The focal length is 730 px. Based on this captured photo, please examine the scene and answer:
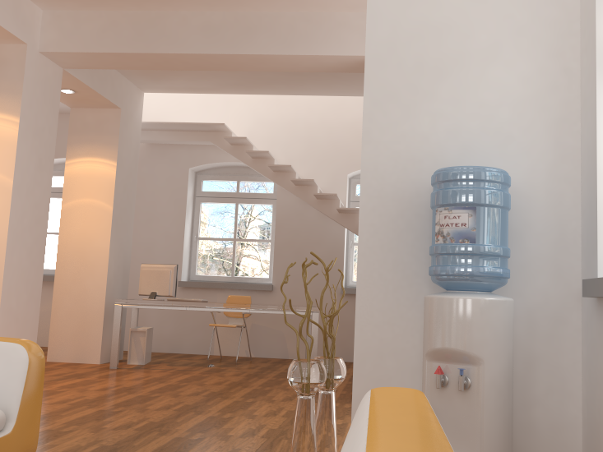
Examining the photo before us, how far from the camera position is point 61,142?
10.9 m

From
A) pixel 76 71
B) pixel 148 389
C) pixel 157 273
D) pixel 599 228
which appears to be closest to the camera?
pixel 599 228

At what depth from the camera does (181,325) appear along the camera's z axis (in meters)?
10.4

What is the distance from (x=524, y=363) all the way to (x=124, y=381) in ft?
14.6

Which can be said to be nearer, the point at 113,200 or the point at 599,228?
the point at 599,228

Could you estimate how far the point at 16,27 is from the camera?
20.9 feet

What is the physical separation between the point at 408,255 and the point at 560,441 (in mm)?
1159

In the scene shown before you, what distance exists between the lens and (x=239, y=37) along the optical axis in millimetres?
6530

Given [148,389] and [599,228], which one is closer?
[599,228]

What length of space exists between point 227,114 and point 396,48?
6.98 m

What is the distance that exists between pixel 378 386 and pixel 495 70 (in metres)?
1.74

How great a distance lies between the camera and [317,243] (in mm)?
10237

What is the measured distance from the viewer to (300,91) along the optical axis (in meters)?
9.05

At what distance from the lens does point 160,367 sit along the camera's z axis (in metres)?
8.36

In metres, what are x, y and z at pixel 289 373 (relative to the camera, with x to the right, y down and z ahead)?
(-0.06, 0.75, 3.73)

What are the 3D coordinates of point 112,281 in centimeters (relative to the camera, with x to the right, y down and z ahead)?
(-222, 65, 874)

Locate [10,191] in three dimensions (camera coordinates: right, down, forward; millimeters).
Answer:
(-2522, -307, 6452)

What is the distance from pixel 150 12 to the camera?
667 cm

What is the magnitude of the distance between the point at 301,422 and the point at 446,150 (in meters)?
1.56

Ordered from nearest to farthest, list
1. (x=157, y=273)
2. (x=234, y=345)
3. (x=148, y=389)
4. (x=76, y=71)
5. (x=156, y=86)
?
(x=148, y=389)
(x=76, y=71)
(x=157, y=273)
(x=156, y=86)
(x=234, y=345)

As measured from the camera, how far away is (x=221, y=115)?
10606 millimetres

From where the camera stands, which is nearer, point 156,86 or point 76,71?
point 76,71

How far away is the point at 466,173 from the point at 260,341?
23.9 feet
